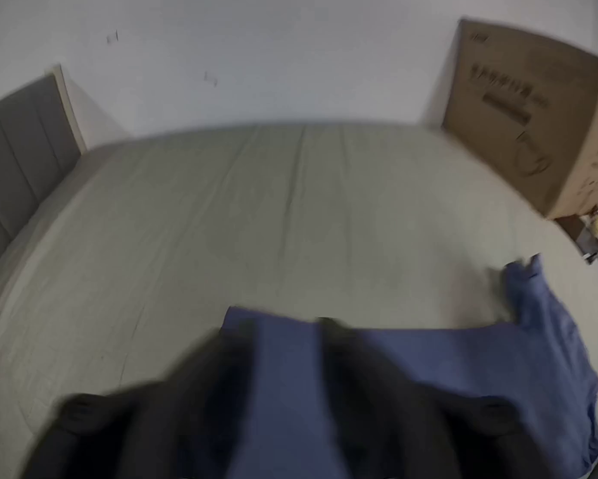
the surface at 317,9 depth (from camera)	20.7 in
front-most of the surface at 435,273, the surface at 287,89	the surface at 435,273
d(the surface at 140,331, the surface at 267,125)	27.8 in
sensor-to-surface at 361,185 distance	19.9 in
